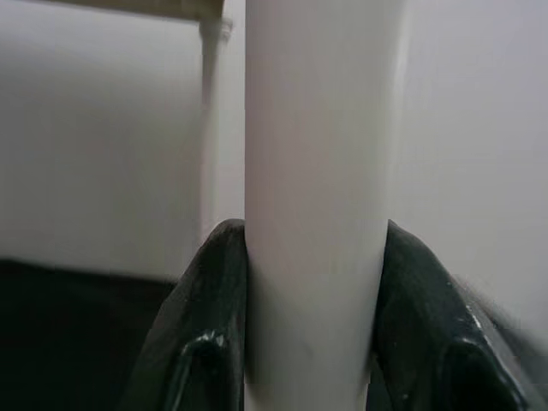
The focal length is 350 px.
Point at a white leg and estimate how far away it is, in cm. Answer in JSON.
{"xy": [320, 60], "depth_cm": 6.1}
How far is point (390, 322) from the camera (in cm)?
7.0
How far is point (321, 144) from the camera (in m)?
0.06
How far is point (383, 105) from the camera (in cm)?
6.6
